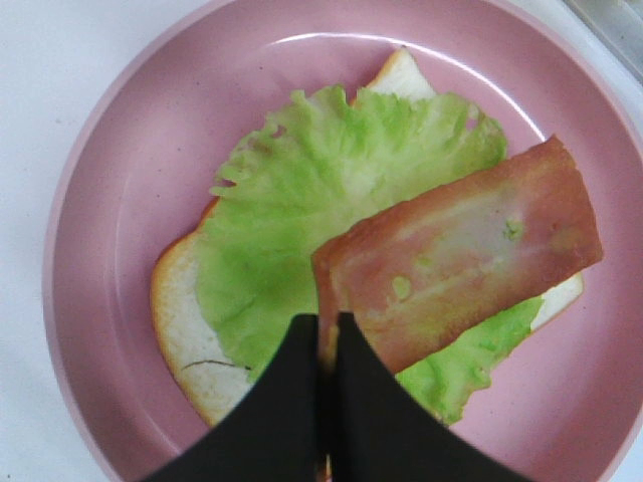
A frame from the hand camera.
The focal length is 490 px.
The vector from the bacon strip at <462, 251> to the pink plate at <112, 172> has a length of twelve centimetres.
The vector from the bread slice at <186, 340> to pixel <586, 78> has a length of sixteen centimetres.
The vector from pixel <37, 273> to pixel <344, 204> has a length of twelve centimetres.
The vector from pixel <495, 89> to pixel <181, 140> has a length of twelve centimetres.
